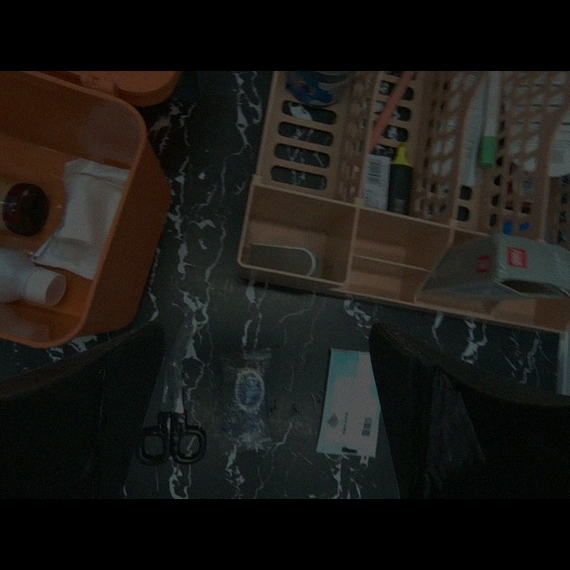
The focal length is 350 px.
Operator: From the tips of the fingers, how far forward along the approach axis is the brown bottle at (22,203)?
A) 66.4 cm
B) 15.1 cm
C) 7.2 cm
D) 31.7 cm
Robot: B
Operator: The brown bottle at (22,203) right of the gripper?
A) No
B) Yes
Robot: A
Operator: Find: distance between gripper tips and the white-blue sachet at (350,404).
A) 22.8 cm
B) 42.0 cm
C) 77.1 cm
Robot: A
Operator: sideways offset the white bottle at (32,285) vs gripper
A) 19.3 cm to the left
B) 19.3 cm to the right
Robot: A
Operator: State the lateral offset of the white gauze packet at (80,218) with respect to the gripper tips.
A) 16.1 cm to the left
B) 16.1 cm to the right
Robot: A
